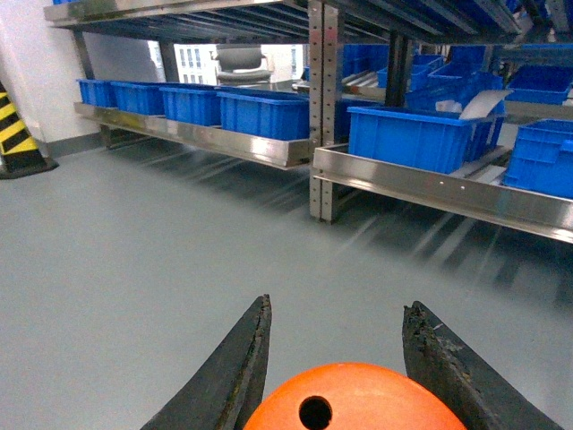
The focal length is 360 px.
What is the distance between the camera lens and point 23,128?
2.234 meters

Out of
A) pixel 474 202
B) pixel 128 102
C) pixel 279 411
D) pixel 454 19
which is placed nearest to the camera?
pixel 279 411

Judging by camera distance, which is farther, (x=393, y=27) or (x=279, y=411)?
(x=393, y=27)

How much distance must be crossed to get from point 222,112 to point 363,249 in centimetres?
83.0

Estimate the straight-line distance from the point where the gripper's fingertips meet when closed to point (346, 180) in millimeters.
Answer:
1151

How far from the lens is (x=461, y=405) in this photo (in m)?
0.064

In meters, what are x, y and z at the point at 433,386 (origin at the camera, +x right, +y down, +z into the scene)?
(0.028, 0.032, 0.071)

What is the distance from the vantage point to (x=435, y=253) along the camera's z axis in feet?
4.310

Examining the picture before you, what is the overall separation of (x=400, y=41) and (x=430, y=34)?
0.527 ft

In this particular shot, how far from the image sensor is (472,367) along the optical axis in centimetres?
7.7

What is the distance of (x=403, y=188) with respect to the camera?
1.105 meters

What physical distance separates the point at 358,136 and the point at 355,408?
1.172m

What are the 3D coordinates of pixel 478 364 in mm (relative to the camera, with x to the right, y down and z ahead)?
(41, 31, 78)

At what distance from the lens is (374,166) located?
3.748ft

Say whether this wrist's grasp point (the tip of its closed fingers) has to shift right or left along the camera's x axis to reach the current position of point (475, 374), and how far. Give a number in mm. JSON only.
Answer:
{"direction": "right", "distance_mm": 30}

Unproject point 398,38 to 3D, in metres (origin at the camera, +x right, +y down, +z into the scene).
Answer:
(0.500, -0.864, 1.671)

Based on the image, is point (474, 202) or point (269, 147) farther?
point (269, 147)

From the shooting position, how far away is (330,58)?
49.03 inches

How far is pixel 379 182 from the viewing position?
1.150m

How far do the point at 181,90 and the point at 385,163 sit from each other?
105.4 cm

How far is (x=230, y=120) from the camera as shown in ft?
4.983

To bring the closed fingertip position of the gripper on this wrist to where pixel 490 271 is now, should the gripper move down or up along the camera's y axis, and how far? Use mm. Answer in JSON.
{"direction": "down", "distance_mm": 142}

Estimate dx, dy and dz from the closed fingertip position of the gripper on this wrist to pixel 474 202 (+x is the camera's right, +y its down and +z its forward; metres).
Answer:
(0.496, -0.079, 0.892)

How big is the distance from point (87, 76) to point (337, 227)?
2123 millimetres

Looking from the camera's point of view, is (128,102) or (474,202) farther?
(128,102)

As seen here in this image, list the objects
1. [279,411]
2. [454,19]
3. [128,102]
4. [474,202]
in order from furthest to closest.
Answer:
[128,102] > [454,19] > [474,202] > [279,411]

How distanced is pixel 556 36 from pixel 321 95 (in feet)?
3.356
